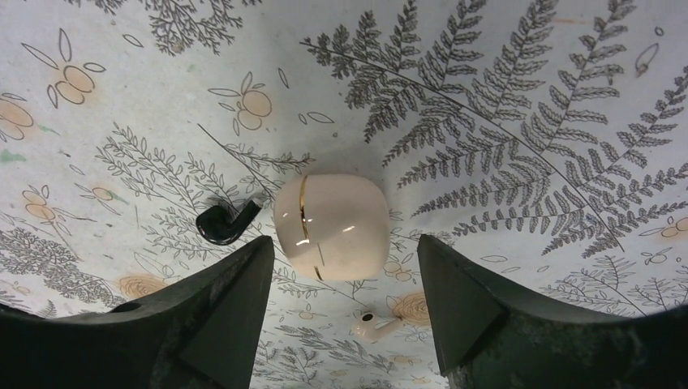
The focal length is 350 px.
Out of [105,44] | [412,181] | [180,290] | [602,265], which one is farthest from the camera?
[602,265]

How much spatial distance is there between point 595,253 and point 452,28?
129 mm

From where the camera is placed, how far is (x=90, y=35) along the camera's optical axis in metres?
0.107

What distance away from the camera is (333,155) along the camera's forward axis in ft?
0.435

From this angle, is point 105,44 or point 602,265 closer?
point 105,44

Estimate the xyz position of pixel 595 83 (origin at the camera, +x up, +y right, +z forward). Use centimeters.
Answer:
(3.5, 7.5, 10.6)

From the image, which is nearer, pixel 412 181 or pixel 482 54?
pixel 482 54

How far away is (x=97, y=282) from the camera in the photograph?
215mm

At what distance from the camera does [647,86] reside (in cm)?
10.5

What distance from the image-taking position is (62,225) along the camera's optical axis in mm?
177

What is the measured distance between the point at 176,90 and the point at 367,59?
6.5cm

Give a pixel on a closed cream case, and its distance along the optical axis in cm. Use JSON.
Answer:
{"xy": [328, 225], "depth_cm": 12.4}

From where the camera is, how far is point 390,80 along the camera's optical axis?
0.362ft

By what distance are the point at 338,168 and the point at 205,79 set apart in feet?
0.182

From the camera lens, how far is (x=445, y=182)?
138 millimetres

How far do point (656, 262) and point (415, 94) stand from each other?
0.483 ft

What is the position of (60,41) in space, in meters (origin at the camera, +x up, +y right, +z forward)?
(0.049, -0.090, 0.109)

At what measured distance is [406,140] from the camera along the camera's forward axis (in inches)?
4.94
